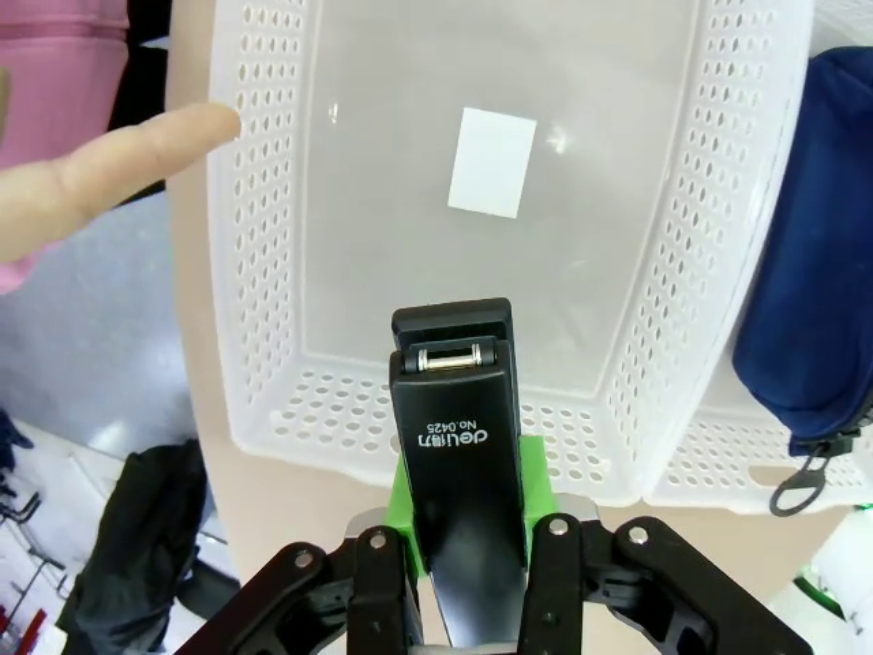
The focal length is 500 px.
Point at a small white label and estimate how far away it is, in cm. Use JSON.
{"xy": [495, 142], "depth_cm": 22.8}
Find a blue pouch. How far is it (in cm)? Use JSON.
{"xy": [805, 340], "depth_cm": 21.2}
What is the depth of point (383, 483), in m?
0.24
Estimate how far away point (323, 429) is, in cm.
25.2
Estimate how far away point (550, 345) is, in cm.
28.1
